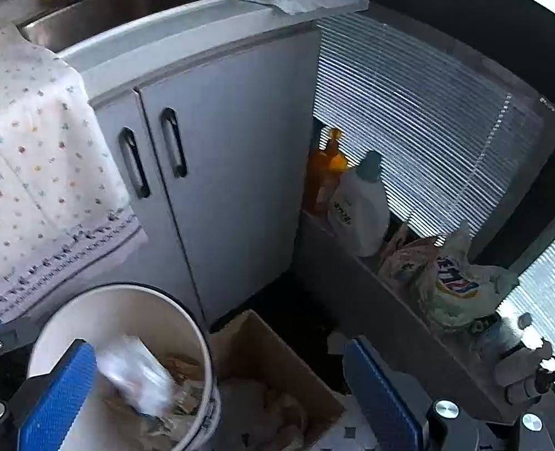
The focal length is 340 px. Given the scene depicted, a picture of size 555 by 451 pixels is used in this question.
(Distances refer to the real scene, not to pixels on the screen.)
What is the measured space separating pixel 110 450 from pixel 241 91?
0.557 metres

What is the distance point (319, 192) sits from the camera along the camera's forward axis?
84.6 centimetres

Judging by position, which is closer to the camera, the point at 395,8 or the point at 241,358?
the point at 395,8

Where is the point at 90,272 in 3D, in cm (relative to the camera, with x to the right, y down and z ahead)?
(-28.1, 7.0, 46.1)

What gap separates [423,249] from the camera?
695 millimetres

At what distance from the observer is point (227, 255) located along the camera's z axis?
2.533ft

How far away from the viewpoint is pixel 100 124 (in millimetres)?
354

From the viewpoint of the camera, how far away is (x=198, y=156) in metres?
0.509

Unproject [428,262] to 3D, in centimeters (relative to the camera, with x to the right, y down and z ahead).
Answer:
(33.2, 7.4, 69.5)

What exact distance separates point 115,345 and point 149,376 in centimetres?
7.3

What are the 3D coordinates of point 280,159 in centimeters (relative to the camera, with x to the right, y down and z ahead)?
(0.9, -13.1, 67.6)

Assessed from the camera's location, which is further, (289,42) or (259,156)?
(259,156)

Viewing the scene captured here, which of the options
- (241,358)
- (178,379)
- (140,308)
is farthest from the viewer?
(241,358)

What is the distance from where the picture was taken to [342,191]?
30.56 inches

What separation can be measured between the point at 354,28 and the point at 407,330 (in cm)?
69.3

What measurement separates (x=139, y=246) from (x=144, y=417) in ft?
0.972

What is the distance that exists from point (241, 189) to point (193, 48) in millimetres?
316

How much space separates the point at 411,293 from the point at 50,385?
0.784m

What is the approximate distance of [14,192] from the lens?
29.1cm

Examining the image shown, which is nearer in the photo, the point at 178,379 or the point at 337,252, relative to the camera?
the point at 178,379

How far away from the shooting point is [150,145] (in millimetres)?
429

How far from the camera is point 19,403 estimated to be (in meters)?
0.062

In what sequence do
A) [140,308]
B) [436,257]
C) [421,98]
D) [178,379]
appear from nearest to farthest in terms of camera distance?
[140,308], [178,379], [421,98], [436,257]
